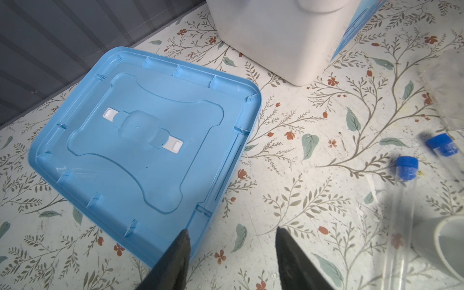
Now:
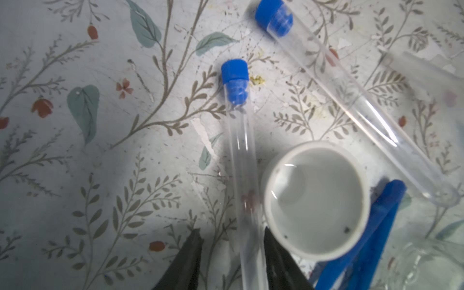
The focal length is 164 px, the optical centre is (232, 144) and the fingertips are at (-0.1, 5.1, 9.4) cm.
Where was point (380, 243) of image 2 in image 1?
out of view
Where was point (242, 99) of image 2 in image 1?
[411, 178]
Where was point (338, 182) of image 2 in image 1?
out of view
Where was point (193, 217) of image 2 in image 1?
[351, 227]
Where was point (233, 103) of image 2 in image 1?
[401, 177]
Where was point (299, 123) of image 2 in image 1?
[447, 211]
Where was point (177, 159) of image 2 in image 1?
[351, 190]
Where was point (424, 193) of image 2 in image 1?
out of view
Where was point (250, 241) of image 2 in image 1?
[392, 267]
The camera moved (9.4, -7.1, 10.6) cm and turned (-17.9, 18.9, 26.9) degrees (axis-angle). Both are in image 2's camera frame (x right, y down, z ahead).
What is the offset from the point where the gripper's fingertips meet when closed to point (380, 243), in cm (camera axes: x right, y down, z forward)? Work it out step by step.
In image 1: out of view, so can't triangulate
Depth ≈ 9.7 cm
Right of the camera ≈ 8.8 cm
Down from the camera ≈ 5.4 cm
Offset = (right, down, depth) - fingertips = (8.8, 5.4, 9.7) - (-0.1, 5.1, 9.4) = (8.9, 0.3, 0.3) cm
Would the fingertips close on that exact spot? no
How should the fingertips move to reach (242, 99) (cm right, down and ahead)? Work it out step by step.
In image 1: (411, 178)
Lens distortion: small
Without the rotation = (411, 178) rotated by (17.9, -18.9, -26.9) degrees = (314, 68)
Parallax in x = 314 - 242 = 72 px
Pixels from centre = 314 - 232 = 82 px
Depth = (focal length · move right - pixels from centre · move ahead) / parallax = (164 · 9.4 - 82 · 10.6) / 72 = (1541.6 - 869.2) / 72 = 672.4 / 72 = 9.3 cm
Right of the camera ≈ 0.6 cm
Down from the camera ≈ -2.4 cm
Offset = (right, down, depth) - fingertips = (0.6, -2.4, 9.3) - (-0.1, 5.1, 9.4) = (0.7, -7.5, -0.1) cm
Would the fingertips close on that exact spot? no
